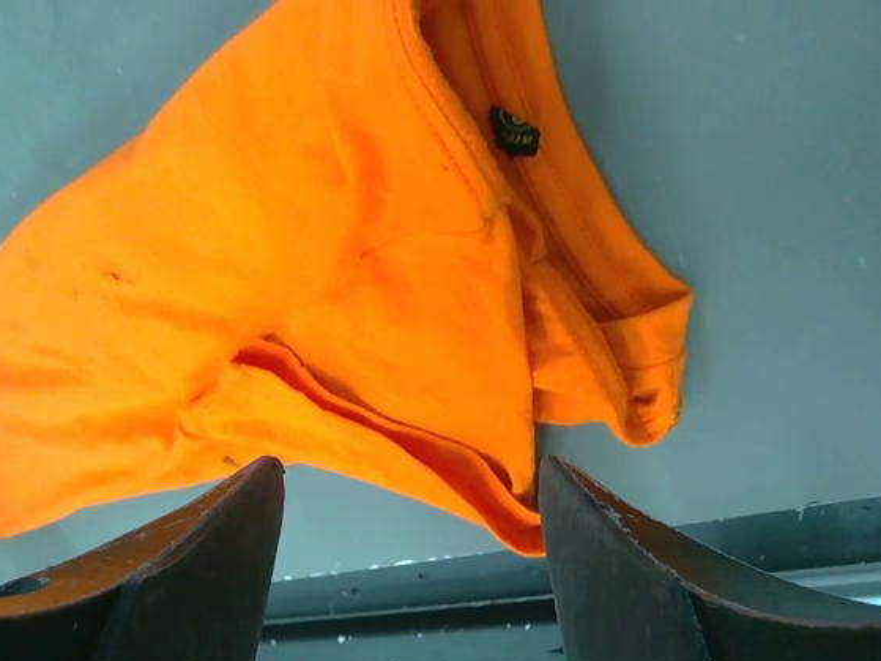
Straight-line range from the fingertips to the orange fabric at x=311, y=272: 11.0 centimetres.
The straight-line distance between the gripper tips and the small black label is 11.5 centimetres.
